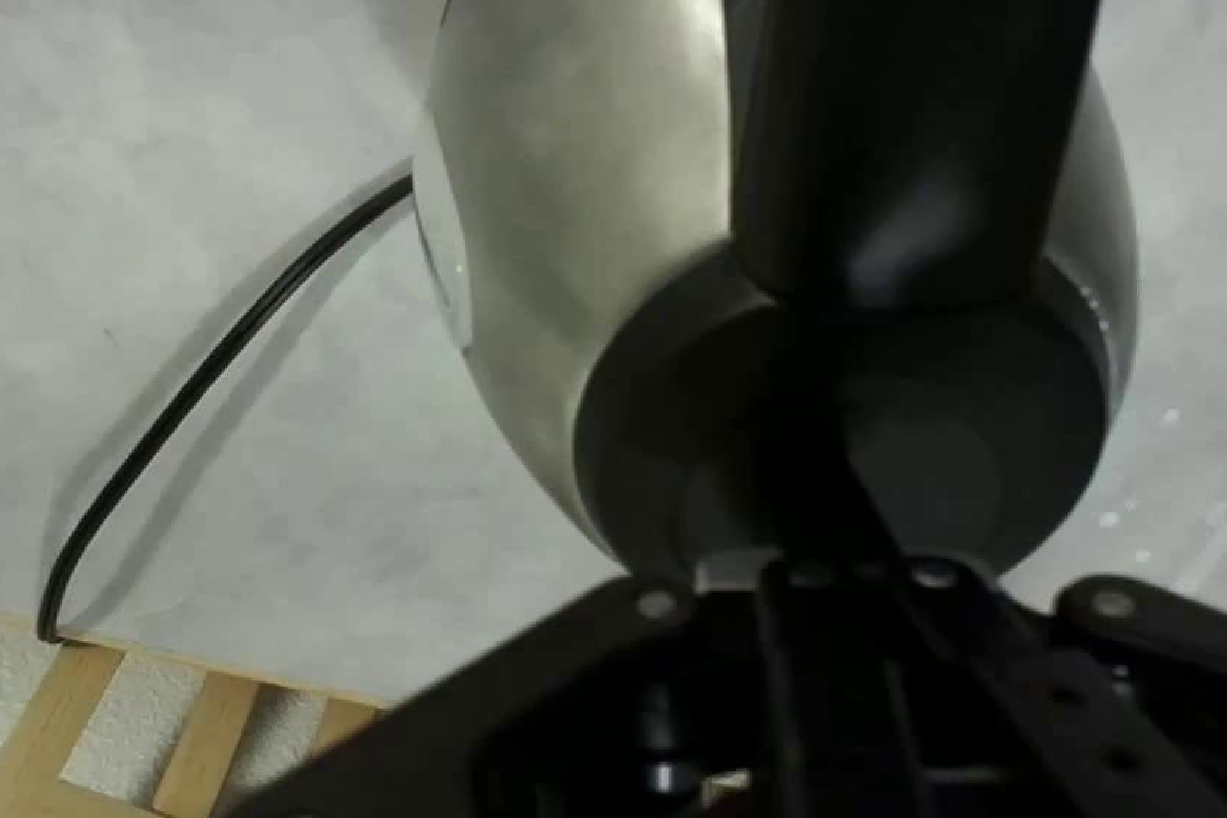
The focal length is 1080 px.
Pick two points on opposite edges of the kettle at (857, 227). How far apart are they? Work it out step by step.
Physical size: about 12.9 cm
Opposite edges: (421, 227), (1132, 227)
Apparent size = 1132 - 421 = 711 px
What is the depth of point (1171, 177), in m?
0.375
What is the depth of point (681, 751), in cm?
12.3
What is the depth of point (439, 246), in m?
0.211
